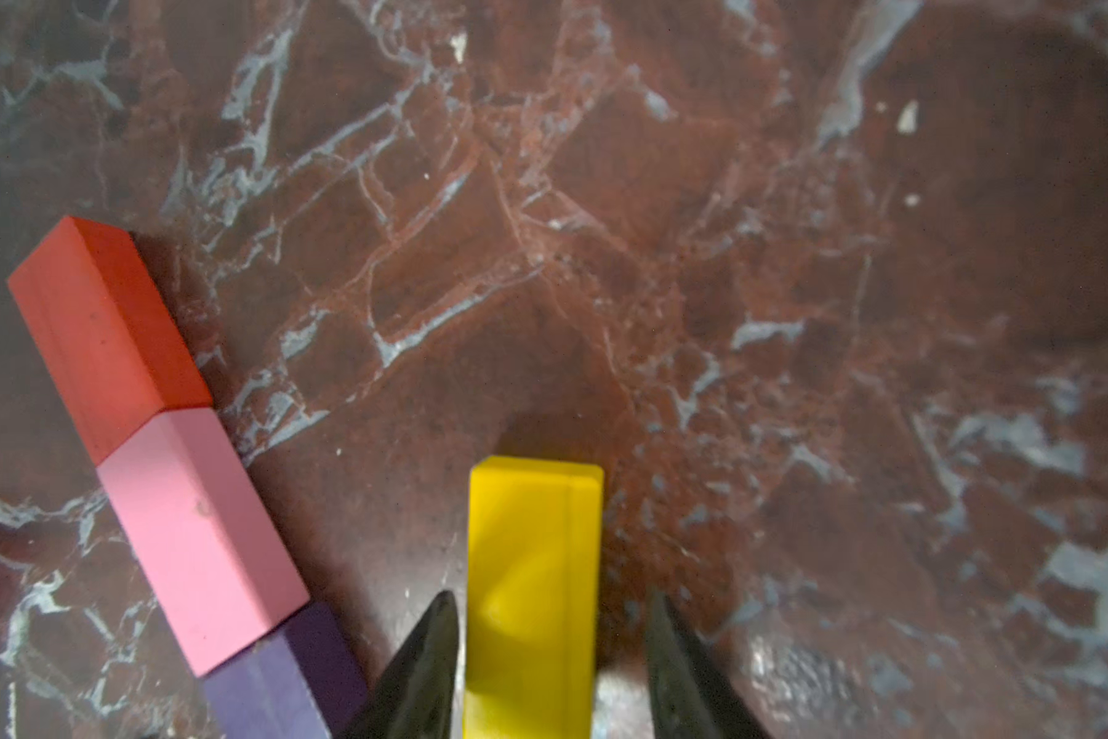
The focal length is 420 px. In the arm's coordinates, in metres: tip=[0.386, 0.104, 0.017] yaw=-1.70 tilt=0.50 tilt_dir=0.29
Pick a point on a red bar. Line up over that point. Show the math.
Red bar: pixel (108, 332)
Going straight down, the gripper lands at: (550, 608)
Gap right in the picture ≈ -0.120 m
Gap up in the picture ≈ 0.060 m
Picture right, in the arm's axes = (cos(yaw), sin(yaw)) = (cos(-1.70), sin(-1.70)) = (-0.129, -0.992)
Picture up, in the arm's axes = (-sin(yaw), cos(yaw)) = (0.992, -0.129)
Move = gap right × picture right + gap up × picture up = -0.120 × (-0.129, -0.992) + 0.060 × (0.992, -0.129) = (0.075, 0.111) m
Target = tip + move = (0.386, 0.104) + (0.075, 0.111) = (0.461, 0.215) m
Distance to move = √(0.075² + 0.111²) = 0.134 m
Already lined up (within 0.02 m)? 0.134 ≥ 0.02, so no
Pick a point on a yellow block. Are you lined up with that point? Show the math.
Yellow block: pixel (533, 588)
Going straight down, the gripper lands at: (550, 608)
Gap right in the picture ≈ -0.003 m
Gap up in the picture ≈ 0.008 m
Picture right, in the arm's axes = (cos(yaw), sin(yaw)) = (cos(-1.70), sin(-1.70)) = (-0.129, -0.992)
Picture up, in the arm's axes = (-sin(yaw), cos(yaw)) = (0.992, -0.129)
Move = gap right × picture right + gap up × picture up = -0.003 × (-0.129, -0.992) + 0.008 × (0.992, -0.129) = (0.008, 0.002) m
Target = tip + move = (0.386, 0.104) + (0.008, 0.002) = (0.394, 0.106) m
Distance to move = √(0.008² + 0.002²) = 0.008 m
Lined up (within 0.02 m)? 0.008 < 0.02, so yes
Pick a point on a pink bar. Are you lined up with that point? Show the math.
Pink bar: pixel (201, 536)
Going straight down, the gripper lands at: (550, 608)
Gap right in the picture ≈ -0.090 m
Gap up in the picture ≈ 0.010 m
Picture right, in the arm's axes = (cos(yaw), sin(yaw)) = (cos(-1.70), sin(-1.70)) = (-0.129, -0.992)
Picture up, in the arm's axes = (-sin(yaw), cos(yaw)) = (0.992, -0.129)
Move = gap right × picture right + gap up × picture up = -0.090 × (-0.129, -0.992) + 0.010 × (0.992, -0.129) = (0.022, 0.088) m
Target = tip + move = (0.386, 0.104) + (0.022, 0.088) = (0.408, 0.192) m
Distance to move = √(0.022² + 0.088²) = 0.091 m
Lined up (within 0.02 m)? 0.091 ≥ 0.02, so no
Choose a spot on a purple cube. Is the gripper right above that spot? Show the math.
Purple cube: pixel (278, 686)
Going straight down, the gripper lands at: (550, 608)
Gap right in the picture ≈ -0.069 m
Gap up in the picture ≈ -0.023 m
Picture right, in the arm's axes = (cos(yaw), sin(yaw)) = (cos(-1.70), sin(-1.70)) = (-0.129, -0.992)
Picture up, in the arm's axes = (-sin(yaw), cos(yaw)) = (0.992, -0.129)
Move = gap right × picture right + gap up × picture up = -0.069 × (-0.129, -0.992) + (-0.023) × (0.992, -0.129) = (-0.014, 0.071) m
Target = tip + move = (0.386, 0.104) + (-0.014, 0.071) = (0.372, 0.175) m
Distance to move = √((-0.014)² + 0.071²) = 0.072 m
Lined up (within 0.02 m)? 0.072 ≥ 0.02, so no
